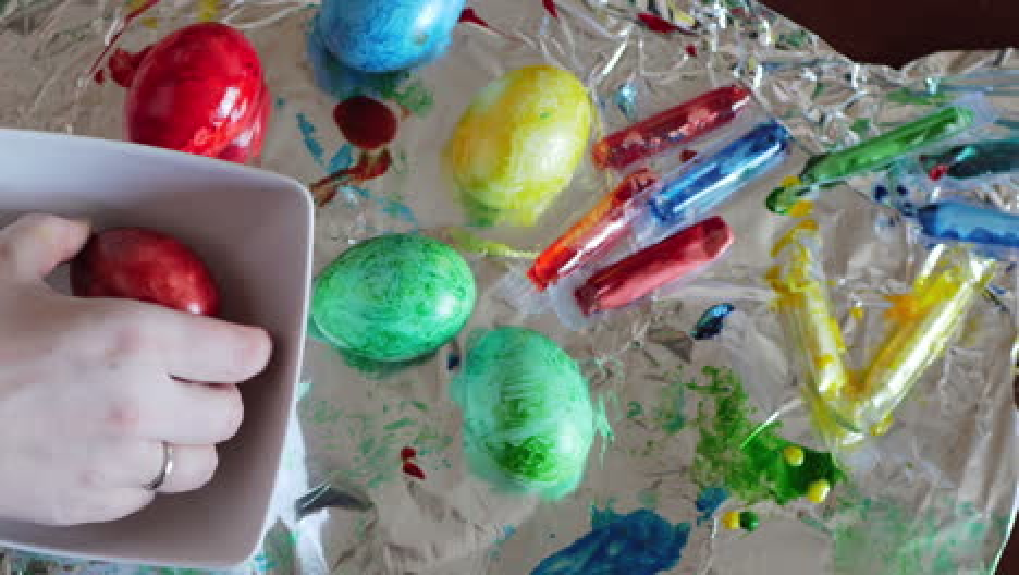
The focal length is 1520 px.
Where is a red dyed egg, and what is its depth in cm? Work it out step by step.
Position in the image: (144, 271)
Edges: (75, 258), (216, 288)
Size in the image = √((216 - 75)² + (288 - 258)²) = 144 px
Physical size ≈ 4.4 cm
Depth = focal length × physical size / size in the image = 1520 × 4.4 / 144 = 46.4 cm
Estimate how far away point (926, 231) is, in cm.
55.5
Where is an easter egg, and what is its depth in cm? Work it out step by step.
Position in the image: (525, 412)
Edges: (497, 329), (554, 497)
Size in the image = √((554 - 497)² + (497 - 329)²) = 177 px
Physical size ≈ 5.9 cm
Depth = focal length × physical size / size in the image = 1520 × 5.9 / 177 = 50.7 cm
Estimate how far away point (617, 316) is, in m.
0.545
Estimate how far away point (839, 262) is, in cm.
55.4
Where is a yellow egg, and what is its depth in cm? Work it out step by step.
Position in the image: (519, 144)
Edges: (473, 218), (565, 70)
Size in the image = √((565 - 473)² + (218 - 70)²) = 174 px
Physical size ≈ 6.1 cm
Depth = focal length × physical size / size in the image = 1520 × 6.1 / 174 = 53.3 cm
